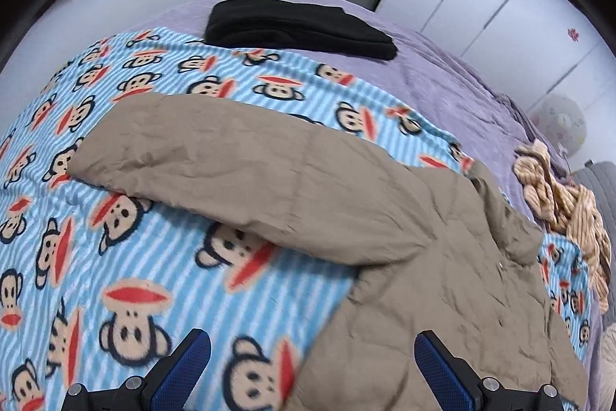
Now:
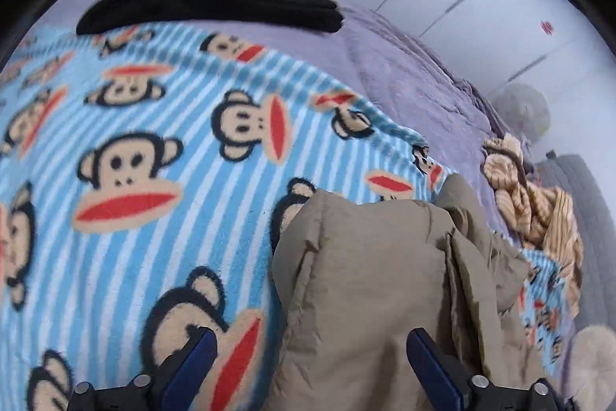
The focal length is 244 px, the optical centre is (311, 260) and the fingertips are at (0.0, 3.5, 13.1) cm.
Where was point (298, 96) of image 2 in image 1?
[377, 108]
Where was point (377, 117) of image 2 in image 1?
[424, 123]
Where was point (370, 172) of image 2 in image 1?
[420, 154]
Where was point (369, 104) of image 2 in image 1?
[419, 115]
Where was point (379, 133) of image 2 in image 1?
[425, 133]
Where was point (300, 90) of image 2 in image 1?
[378, 105]
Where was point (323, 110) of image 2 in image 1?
[392, 117]
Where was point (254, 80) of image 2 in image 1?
[352, 97]
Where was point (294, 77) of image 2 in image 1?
[374, 96]
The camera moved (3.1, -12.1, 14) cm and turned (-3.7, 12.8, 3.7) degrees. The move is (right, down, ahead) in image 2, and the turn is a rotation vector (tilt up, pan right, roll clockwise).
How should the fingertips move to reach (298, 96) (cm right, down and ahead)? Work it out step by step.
Match in image 1: (377, 108)
Lens distortion: too large to triangulate
Depth ≈ 19.8 cm
Right of the camera ≈ -1.2 cm
Down from the camera ≈ -15.9 cm
From the fingertips = (right, down, depth) − fingertips = (-1.2, -15.9, 19.8) − (0.0, 3.5, 13.1) = (-1.2, -19.4, 6.7) cm
Between the fingers? no
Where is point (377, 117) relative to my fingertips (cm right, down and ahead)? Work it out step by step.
Match in image 1: (424, 123)
Lens distortion: too large to triangulate
Depth ≈ 24.3 cm
Right of the camera ≈ 7.7 cm
Down from the camera ≈ -16.8 cm
From the fingertips = (right, down, depth) − fingertips = (7.7, -16.8, 24.3) − (0.0, 3.5, 13.1) = (7.7, -20.3, 11.2) cm
Between the fingers? no
